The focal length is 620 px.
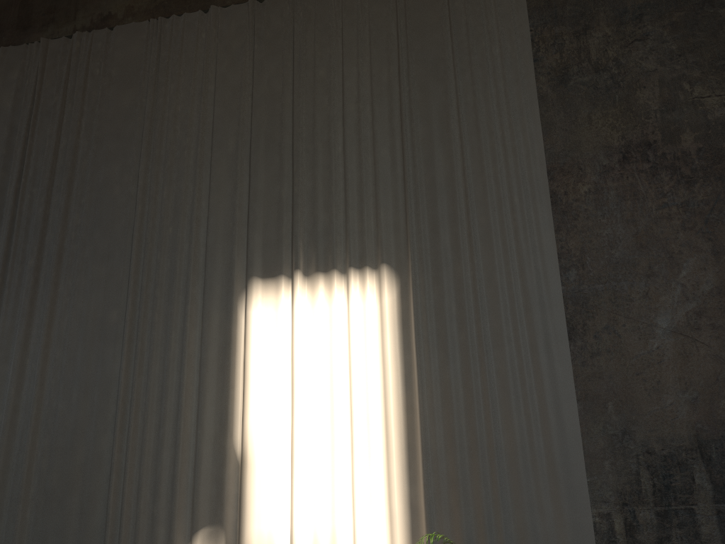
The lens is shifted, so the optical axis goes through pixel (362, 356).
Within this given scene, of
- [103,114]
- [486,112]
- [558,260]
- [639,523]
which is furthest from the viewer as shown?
[103,114]

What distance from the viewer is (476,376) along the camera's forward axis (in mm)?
6594

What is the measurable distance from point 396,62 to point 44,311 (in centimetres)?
547

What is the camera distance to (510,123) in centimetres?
737

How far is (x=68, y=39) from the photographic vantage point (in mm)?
9233

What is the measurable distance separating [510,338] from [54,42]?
26.3 ft

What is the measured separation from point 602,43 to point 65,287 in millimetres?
7367

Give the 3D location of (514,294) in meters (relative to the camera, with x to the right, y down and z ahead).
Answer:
(1.66, -0.67, 6.78)

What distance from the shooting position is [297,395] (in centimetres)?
687

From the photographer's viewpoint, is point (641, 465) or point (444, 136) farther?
point (444, 136)

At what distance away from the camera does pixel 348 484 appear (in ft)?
21.7

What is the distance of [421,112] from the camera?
7673mm

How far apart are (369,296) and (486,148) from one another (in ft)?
7.42

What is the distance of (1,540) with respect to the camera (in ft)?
23.6

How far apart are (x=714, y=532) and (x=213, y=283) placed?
19.6 ft

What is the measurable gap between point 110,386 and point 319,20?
5521mm

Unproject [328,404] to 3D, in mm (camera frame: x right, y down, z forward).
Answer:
(-379, 529, 6867)

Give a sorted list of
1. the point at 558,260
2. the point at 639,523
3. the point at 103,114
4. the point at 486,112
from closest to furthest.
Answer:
the point at 639,523
the point at 558,260
the point at 486,112
the point at 103,114

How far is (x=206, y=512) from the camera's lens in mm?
6763

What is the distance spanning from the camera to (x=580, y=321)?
265 inches

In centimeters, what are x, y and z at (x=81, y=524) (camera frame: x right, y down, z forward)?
(-317, 190, 703)

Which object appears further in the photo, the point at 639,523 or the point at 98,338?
the point at 98,338

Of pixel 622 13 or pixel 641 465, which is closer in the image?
pixel 641 465
